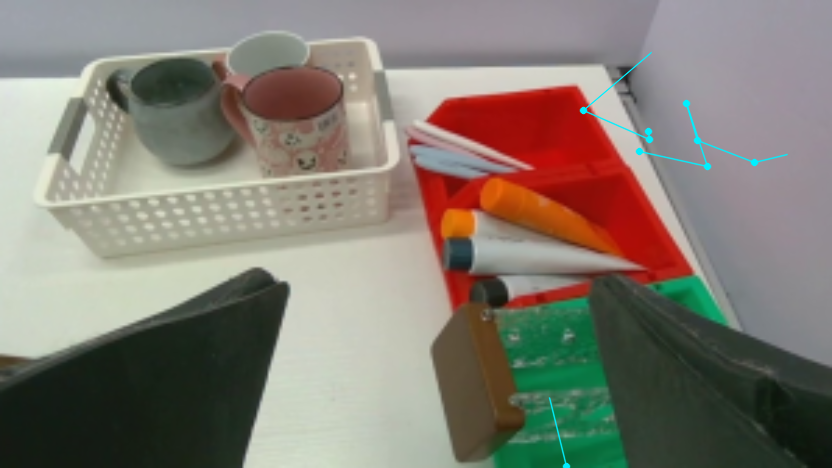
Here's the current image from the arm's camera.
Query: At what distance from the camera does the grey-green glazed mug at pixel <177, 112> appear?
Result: Maybe 49.6 centimeters.
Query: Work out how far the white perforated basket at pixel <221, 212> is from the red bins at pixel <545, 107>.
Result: Around 33.1 centimeters, point to point.
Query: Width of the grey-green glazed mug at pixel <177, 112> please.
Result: 8.4 centimeters or so.
